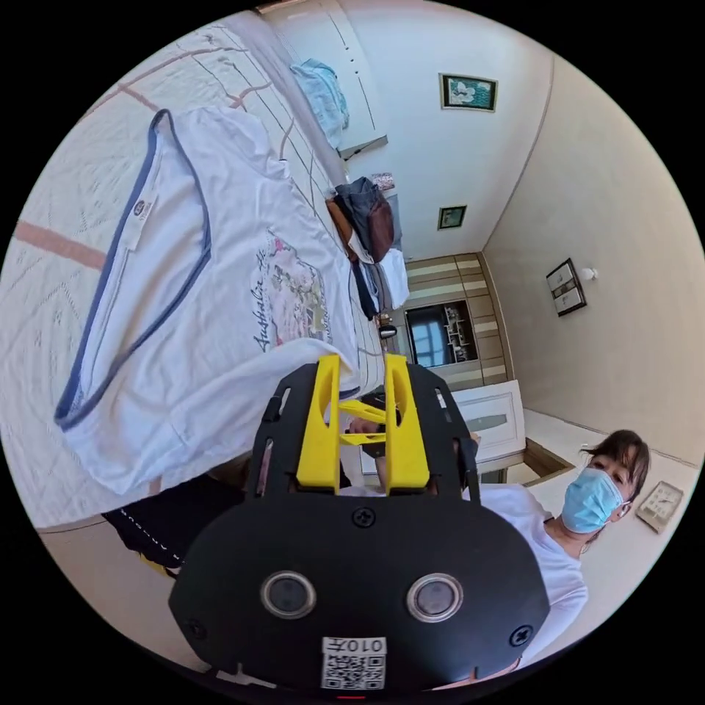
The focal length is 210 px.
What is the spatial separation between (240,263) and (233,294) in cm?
3.8

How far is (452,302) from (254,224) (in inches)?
163.31

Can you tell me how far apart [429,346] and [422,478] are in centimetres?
401.8

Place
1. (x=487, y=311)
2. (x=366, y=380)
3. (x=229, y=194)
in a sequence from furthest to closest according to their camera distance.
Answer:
1. (x=487, y=311)
2. (x=366, y=380)
3. (x=229, y=194)

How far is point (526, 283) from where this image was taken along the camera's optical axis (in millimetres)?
2357

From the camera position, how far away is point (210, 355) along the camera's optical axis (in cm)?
14.4

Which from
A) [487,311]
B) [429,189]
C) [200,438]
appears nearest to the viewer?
[200,438]

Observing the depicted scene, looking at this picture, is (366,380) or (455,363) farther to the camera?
(455,363)

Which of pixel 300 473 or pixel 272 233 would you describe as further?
pixel 272 233

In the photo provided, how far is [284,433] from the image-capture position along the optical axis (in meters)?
0.075

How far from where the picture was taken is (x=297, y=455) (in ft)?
0.223

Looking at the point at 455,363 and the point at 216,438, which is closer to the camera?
the point at 216,438

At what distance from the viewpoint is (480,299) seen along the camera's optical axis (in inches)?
138.00

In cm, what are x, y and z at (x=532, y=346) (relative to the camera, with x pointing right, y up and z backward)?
(285.8, 20.2, -257.2)

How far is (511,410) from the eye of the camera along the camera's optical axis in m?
1.934

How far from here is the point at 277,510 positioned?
0.047 meters

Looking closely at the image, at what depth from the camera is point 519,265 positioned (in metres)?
2.408

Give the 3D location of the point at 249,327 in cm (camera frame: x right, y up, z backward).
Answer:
(-10.7, 3.2, -19.3)

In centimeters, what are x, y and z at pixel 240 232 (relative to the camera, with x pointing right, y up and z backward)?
(-12.6, 14.0, -18.1)

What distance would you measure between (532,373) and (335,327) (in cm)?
372.4

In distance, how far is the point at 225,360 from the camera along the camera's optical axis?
0.159 metres

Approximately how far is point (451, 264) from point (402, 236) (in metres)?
1.335

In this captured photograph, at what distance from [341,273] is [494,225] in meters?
3.785
